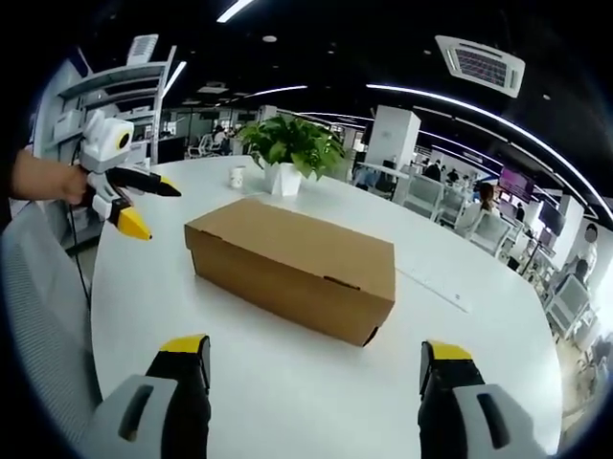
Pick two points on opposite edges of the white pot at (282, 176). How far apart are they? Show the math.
Actual size ~ 12.9 cm
Edge pixels: (265, 179), (300, 179)
Size in pixels = 300 - 265 = 35 px
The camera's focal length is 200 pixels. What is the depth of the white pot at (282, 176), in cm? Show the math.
Depth = focal length * actual size / size in pixels = 200 * 12.9 / 35 = 73.7 cm
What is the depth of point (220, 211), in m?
0.304
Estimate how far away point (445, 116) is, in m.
3.537
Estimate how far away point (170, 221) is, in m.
0.427
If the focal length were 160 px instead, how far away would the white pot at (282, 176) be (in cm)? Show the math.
Depth = focal length * actual size / size in pixels = 160 * 12.9 / 35 = 59.0 cm
